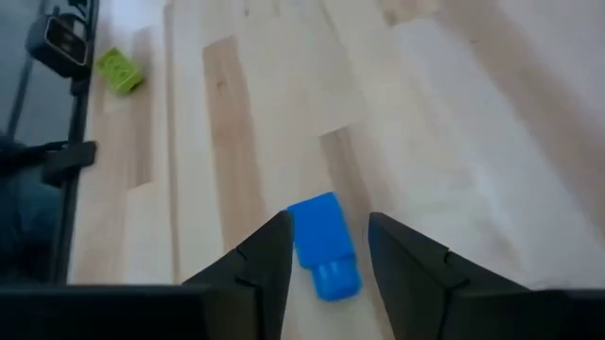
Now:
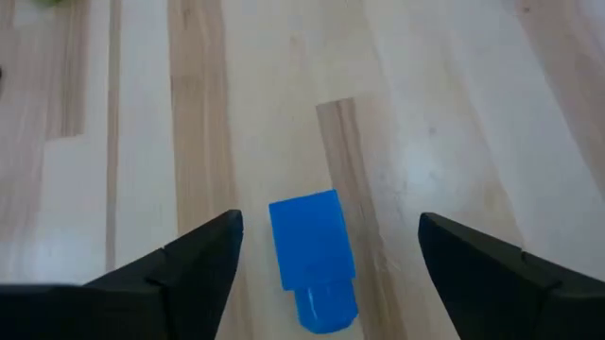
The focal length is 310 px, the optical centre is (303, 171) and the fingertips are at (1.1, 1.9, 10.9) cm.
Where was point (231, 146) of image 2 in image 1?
[257, 172]
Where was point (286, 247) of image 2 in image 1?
[301, 235]
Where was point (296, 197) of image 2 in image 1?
[306, 200]
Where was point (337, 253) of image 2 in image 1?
[338, 237]
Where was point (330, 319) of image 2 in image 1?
[337, 288]
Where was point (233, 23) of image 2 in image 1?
[254, 85]
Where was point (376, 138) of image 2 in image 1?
[367, 153]
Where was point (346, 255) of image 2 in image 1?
[345, 239]
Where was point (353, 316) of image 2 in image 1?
[354, 286]
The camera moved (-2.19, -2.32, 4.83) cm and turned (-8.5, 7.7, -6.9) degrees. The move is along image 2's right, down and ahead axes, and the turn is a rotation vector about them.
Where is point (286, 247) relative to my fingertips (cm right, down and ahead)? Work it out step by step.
In image 1: (301, 235)
Lens distortion: small
With the camera's turn undone = (301, 235) rotated by (8.5, -7.7, 6.9) degrees = (255, 185)
Parallax in y = 185 - 247 = -62 px
Pixels from centre = 185 - 171 = 14 px
Depth = (focal length * move down - pixels from centre * move ahead) / parallax = (310 * (-2.32) - 14 * 4.83) / (-62) = (-719.2 - 67.62) / (-62) = -786.82 / (-62) = 12.7 cm
Right of the camera = (x - centre x) * depth / focal length = (286 - 303) * 12.7 / 310 = -0.7 cm
Down from the camera = (y - centre y) * depth / focal length = (247 - 171) * 12.7 / 310 = 3.1 cm
From the fingertips = (right, down, depth) - fingertips = (-0.7, 3.1, 12.7) - (1.1, 1.9, 10.9) = (-1.8, 1.2, 1.8) cm
Between the fingers? no
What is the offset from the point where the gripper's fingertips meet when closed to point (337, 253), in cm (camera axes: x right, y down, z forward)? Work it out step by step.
In image 1: (338, 237)
Lens distortion: small
With the camera's turn undone = (338, 237) rotated by (8.5, -7.7, 6.9) degrees = (291, 191)
Parallax in y = 191 - 253 = -62 px
Pixels from centre = 191 - 171 = 20 px
Depth = (focal length * move down - pixels from centre * move ahead) / parallax = (310 * (-2.32) - 20 * 4.83) / (-62) = (-719.2 - 96.6) / (-62) = -815.8 / (-62) = 13.2 cm
Right of the camera = (x - centre x) * depth / focal length = (337 - 303) * 13.2 / 310 = 1.4 cm
Down from the camera = (y - centre y) * depth / focal length = (253 - 171) * 13.2 / 310 = 3.5 cm
From the fingertips = (right, down, depth) - fingertips = (1.4, 3.5, 13.2) - (1.1, 1.9, 10.9) = (0.3, 1.6, 2.3) cm
Between the fingers? no
